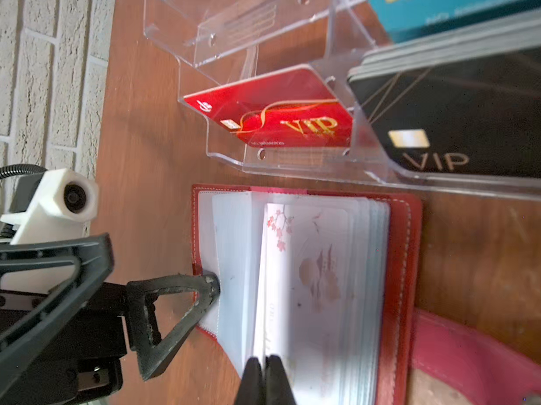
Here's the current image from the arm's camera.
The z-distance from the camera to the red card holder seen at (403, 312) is 116 mm.
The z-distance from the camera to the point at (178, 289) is 213 mm.
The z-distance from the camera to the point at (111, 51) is 454 mm.
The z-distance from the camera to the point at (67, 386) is 156 mm.
